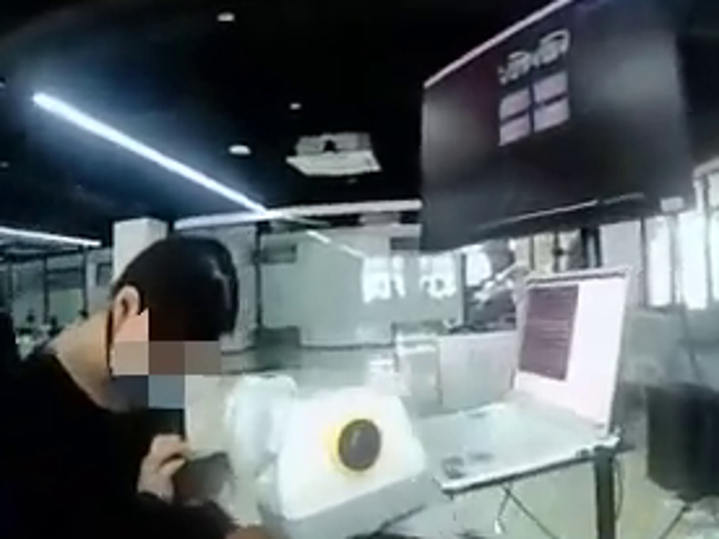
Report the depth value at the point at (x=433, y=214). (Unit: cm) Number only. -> 103.2
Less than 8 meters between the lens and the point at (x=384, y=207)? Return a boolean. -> True
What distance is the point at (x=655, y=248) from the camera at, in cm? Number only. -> 496.9
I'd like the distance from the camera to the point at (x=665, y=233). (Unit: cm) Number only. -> 484.4
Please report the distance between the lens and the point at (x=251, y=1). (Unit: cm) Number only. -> 273.6
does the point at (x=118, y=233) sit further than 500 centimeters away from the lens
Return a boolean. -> True
